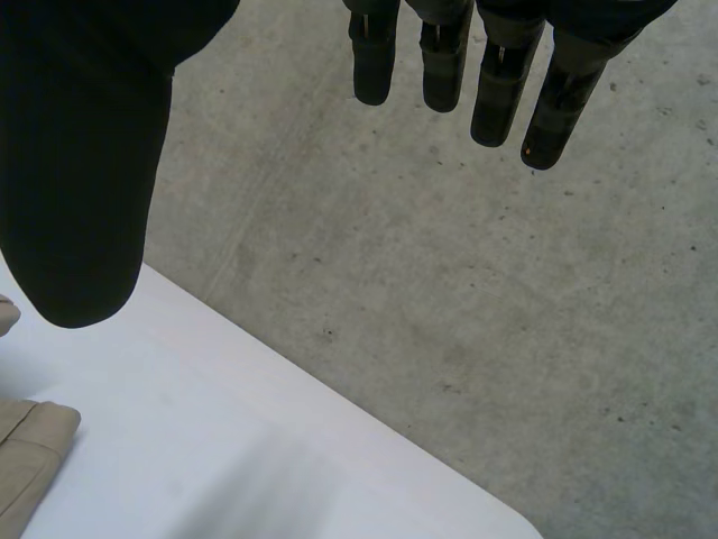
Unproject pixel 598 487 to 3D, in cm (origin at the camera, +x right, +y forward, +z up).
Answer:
(36.6, 65.8, -33.4)

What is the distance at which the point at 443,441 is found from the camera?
0.695 m

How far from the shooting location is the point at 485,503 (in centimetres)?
65.0

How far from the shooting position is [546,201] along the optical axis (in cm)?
62.9

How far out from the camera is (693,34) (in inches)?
22.58

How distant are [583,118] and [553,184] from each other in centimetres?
9.7

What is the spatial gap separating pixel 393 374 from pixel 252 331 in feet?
0.789

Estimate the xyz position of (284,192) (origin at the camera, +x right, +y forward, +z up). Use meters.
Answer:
(-0.112, 0.702, 0.116)

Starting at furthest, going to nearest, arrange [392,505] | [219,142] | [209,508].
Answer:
[219,142]
[392,505]
[209,508]

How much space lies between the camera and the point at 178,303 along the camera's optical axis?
2.289ft

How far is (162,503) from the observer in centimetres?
36.8

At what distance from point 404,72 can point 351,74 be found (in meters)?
0.079

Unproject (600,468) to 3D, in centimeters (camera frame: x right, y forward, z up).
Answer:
(36.7, 65.5, -30.3)

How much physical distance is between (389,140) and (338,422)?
0.420 metres

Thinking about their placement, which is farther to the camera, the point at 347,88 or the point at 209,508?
the point at 347,88

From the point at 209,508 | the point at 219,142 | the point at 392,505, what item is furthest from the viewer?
the point at 219,142

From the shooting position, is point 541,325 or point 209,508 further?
point 541,325

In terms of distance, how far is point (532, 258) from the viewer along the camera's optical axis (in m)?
0.642

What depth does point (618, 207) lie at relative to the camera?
0.612 m

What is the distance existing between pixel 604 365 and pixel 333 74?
0.588m

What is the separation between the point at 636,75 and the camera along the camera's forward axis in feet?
1.939

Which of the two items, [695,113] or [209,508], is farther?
[695,113]

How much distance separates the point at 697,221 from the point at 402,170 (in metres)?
0.409
